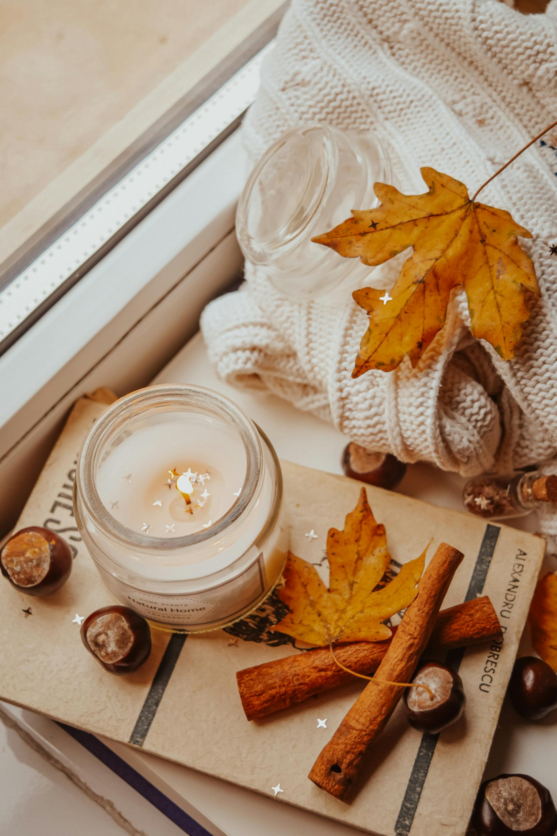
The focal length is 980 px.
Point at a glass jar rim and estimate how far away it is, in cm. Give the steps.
Location: (163, 404)
Edge pixels: (76, 487), (256, 432)
Size in pixels = √((256 − 76)² + (487 − 432)²) = 188 px
Actual size ≈ 7.1 cm
Depth = focal length × actual size / size in pixels = 980 × 7.1 / 188 = 37.0 cm
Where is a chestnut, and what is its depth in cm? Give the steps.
Location: (440, 701)
Edge pixels: (423, 731), (445, 665)
Size in pixels = √((445 − 423)² + (731 − 665)²) = 70 px
Actual size ≈ 2.7 cm
Depth = focal length × actual size / size in pixels = 980 × 2.7 / 70 = 37.8 cm
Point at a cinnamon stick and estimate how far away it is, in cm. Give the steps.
Location: (357, 658)
Edge pixels: (241, 696), (494, 615)
Size in pixels = √((494 − 241)² + (696 − 615)²) = 266 px
Actual size ≈ 10.6 cm
Depth = focal length × actual size / size in pixels = 980 × 10.6 / 266 = 39.1 cm
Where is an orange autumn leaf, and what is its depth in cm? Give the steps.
Location: (436, 270)
Edge pixels: (314, 240), (536, 282)
Size in pixels = √((536 − 314)² + (282 − 240)²) = 226 px
Actual size ≈ 8.9 cm
Depth = focal length × actual size / size in pixels = 980 × 8.9 / 226 = 38.6 cm
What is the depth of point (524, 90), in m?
0.411
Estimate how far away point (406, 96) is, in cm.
42.1
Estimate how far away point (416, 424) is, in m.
0.396
